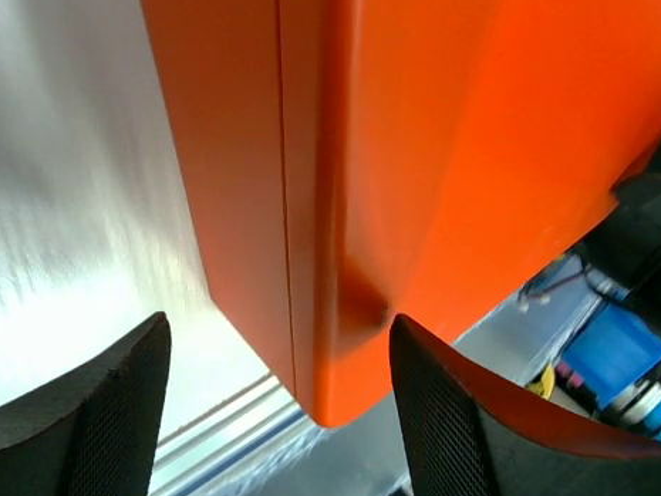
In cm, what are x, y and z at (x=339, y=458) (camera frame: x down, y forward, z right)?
(17.9, 47.2, 0.7)

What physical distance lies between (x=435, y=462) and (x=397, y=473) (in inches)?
25.14

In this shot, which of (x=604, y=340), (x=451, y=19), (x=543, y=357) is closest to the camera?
(x=451, y=19)

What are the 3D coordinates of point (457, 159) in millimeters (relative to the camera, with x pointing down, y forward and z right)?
(-19, 124, 27)

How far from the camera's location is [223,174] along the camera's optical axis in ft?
0.432

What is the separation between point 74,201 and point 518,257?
15.0 centimetres

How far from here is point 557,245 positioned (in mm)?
237

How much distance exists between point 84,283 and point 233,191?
0.200ft

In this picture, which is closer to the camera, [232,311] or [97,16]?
[97,16]

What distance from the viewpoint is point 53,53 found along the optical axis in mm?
113

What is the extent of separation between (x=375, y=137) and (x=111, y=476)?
0.074 metres

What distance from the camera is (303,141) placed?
9.6cm

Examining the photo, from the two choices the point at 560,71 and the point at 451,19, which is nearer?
the point at 451,19

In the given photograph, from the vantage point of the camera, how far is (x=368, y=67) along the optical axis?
0.278 feet

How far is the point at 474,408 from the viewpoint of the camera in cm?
8.7

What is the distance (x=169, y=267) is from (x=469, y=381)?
0.114 meters

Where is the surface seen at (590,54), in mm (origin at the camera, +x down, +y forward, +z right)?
(-47, 140, 63)

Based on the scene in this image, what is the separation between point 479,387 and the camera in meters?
0.096

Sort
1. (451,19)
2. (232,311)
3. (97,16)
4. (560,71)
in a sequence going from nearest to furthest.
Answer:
(451,19) < (97,16) < (560,71) < (232,311)

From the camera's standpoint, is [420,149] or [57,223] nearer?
[420,149]

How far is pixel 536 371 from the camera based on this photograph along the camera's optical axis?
92.3cm

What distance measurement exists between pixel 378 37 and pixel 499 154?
66 millimetres

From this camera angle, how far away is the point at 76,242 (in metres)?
0.147
